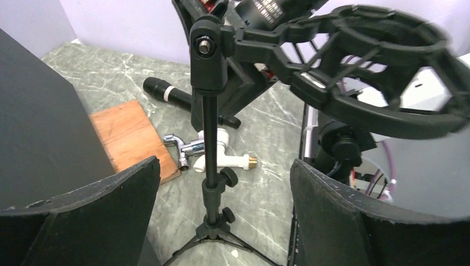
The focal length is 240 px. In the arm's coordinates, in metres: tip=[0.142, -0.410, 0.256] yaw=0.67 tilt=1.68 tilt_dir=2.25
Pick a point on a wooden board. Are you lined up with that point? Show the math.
Wooden board: at (130, 136)
Going straight down, the gripper lands: below the image
Error right in the image ~ -0.185 m
Error up in the image ~ 0.224 m
Image right, in the arm's axes = (cos(yaw), sin(yaw)) = (cos(0.67), sin(0.67)) = (0.784, 0.621)
Image up, in the arm's axes = (-sin(yaw), cos(yaw)) = (-0.621, 0.784)
Move = error right * image right + error up * image up = -0.185 * (0.784, 0.621) + 0.224 * (-0.621, 0.784) = (-0.284, 0.061) m
Goal = tip + move = (0.142, -0.410) + (-0.284, 0.061) = (-0.142, -0.349) m
Length of the move = sqrt((-0.284)**2 + 0.061**2) = 0.290 m
Lined up (within 0.02 m)? 0.290 >= 0.02, so no
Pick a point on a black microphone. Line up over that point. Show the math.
Black microphone: at (166, 94)
Going straight down, the gripper lands: below the image
Error right in the image ~ -0.135 m
Error up in the image ~ 0.329 m
Image right, in the arm's axes = (cos(yaw), sin(yaw)) = (cos(0.67), sin(0.67)) = (0.784, 0.621)
Image up, in the arm's axes = (-sin(yaw), cos(yaw)) = (-0.621, 0.784)
Move = error right * image right + error up * image up = -0.135 * (0.784, 0.621) + 0.329 * (-0.621, 0.784) = (-0.310, 0.174) m
Goal = tip + move = (0.142, -0.410) + (-0.310, 0.174) = (-0.168, -0.236) m
Length of the move = sqrt((-0.310)**2 + 0.174**2) = 0.355 m
Lined up to begin with (within 0.02 m)? 0.355 >= 0.02, so no
